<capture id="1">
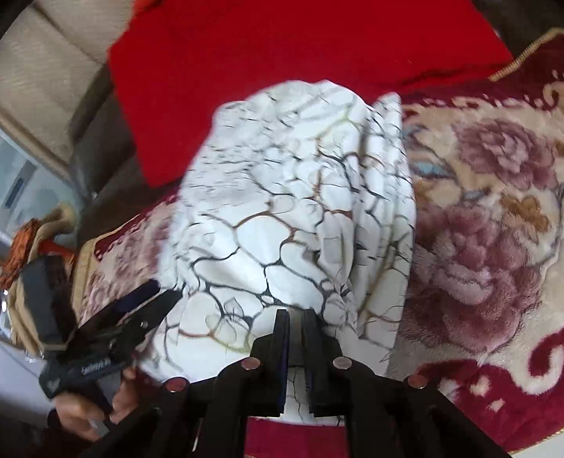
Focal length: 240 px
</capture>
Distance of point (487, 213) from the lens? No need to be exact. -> About 143 millimeters.
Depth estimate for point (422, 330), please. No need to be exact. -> That's 140 millimeters.
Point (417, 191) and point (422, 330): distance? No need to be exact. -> Estimated: 121 millimeters.
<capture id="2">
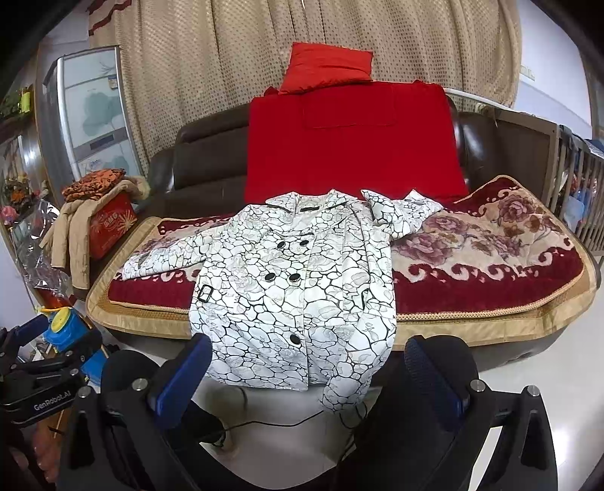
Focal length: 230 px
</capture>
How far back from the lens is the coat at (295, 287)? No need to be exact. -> I'd estimate 451 millimeters.
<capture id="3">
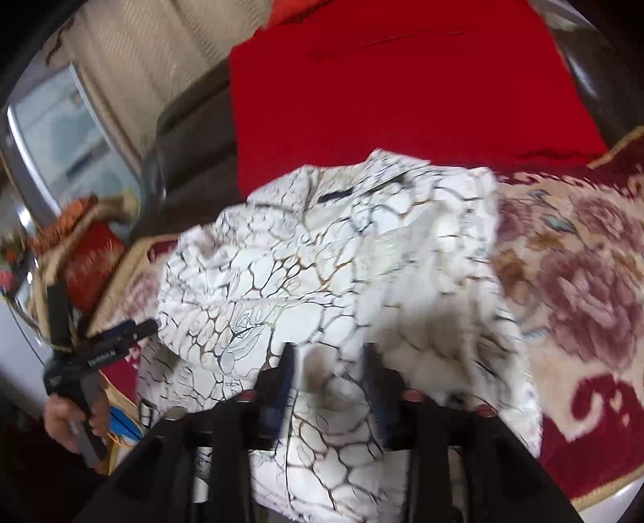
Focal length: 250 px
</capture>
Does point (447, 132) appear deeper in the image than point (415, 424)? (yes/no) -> Yes
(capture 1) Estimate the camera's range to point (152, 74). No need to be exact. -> 453 millimeters from the camera.
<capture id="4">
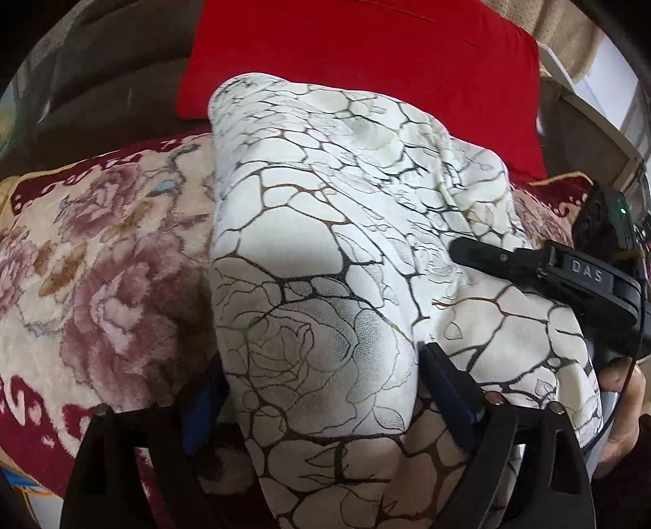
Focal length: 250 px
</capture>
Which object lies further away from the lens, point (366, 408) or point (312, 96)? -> That's point (312, 96).
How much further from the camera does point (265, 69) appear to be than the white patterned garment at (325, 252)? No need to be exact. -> Approximately 227 millimeters.
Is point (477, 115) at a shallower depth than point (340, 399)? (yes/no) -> No
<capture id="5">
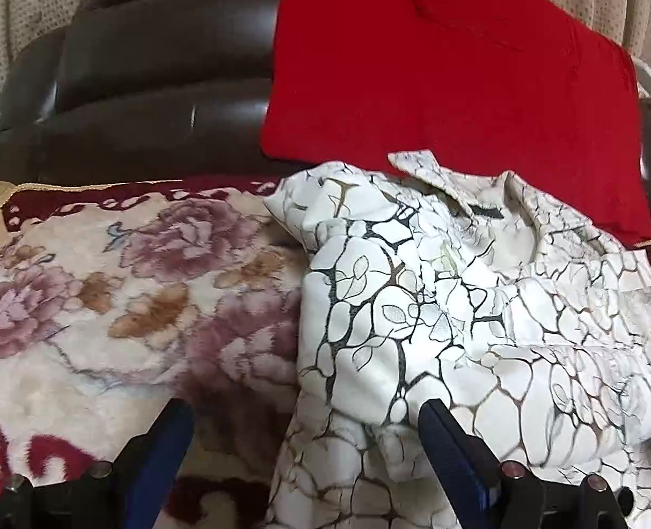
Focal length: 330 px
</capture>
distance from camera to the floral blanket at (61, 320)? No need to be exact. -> Roughly 201 millimeters from the viewpoint.
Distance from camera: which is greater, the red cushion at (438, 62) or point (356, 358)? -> The red cushion at (438, 62).
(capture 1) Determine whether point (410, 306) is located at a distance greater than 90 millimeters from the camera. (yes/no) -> Yes
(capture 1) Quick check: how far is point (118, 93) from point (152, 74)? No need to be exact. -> Estimated: 146 millimeters.
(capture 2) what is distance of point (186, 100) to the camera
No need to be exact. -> About 945 millimeters from the camera.
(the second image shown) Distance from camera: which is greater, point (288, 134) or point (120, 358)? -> Point (288, 134) lies farther out.
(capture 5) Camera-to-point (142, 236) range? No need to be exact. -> About 294 millimeters.
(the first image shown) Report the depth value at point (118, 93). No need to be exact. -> Close to 493 millimeters.
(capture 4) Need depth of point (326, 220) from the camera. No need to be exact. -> Point (326, 220) sits about 96 millimeters away.
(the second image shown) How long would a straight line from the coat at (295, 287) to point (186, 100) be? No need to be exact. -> Roughly 1276 millimeters.
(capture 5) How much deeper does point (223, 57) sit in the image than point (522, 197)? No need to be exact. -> 86 millimeters farther.
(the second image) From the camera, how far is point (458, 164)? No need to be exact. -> I'd say 717 millimeters.
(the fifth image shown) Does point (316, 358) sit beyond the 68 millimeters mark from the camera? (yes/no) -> Yes
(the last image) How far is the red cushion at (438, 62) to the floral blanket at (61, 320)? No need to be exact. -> About 595 millimeters, straight-line.
